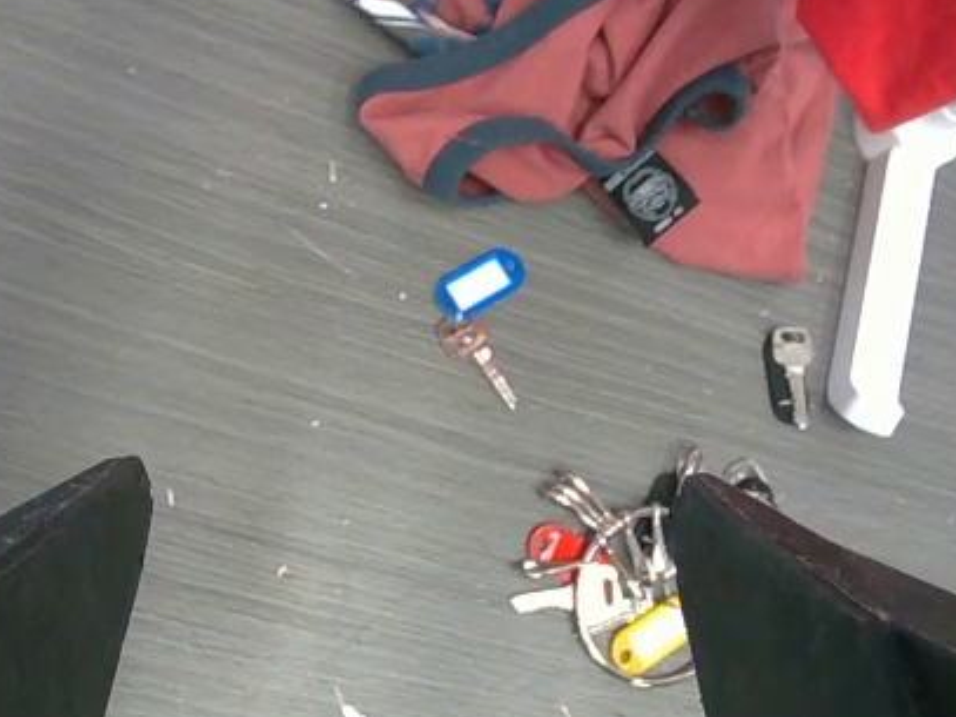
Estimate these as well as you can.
Reading across the image the way English is read, which one comes earlier, the blue-tagged key at column 480, row 283 or the silver key at column 788, row 342? Return JSON.
=> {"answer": "the blue-tagged key"}
If I drag the silver key at column 788, row 342 straight toward the blue-tagged key at column 480, row 283, which way does it move in the image, left or right? Return JSON.
=> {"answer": "left"}
